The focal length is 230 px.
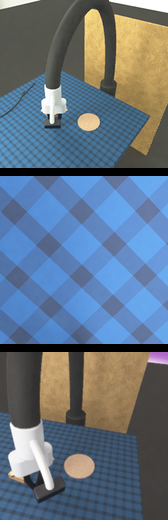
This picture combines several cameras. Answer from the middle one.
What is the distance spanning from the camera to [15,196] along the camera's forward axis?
111 millimetres

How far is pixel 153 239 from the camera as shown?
12.0 cm

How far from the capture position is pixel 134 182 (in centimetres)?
11.4

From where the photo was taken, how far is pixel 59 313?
124 mm

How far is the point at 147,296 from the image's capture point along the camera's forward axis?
0.412 feet

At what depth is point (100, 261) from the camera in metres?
0.120
